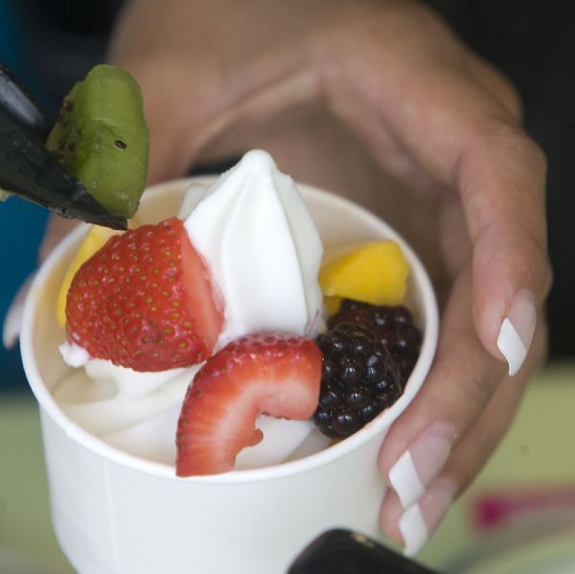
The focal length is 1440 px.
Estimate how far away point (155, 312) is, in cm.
25.8
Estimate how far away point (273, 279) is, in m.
0.271
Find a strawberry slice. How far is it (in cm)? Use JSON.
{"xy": [145, 300], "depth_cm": 25.8}
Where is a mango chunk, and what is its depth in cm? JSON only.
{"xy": [77, 263], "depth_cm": 28.1}
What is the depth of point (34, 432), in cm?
34.7
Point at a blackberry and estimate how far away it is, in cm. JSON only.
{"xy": [354, 379], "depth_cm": 26.1}
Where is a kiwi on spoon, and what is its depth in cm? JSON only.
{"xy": [105, 139], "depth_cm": 24.8}
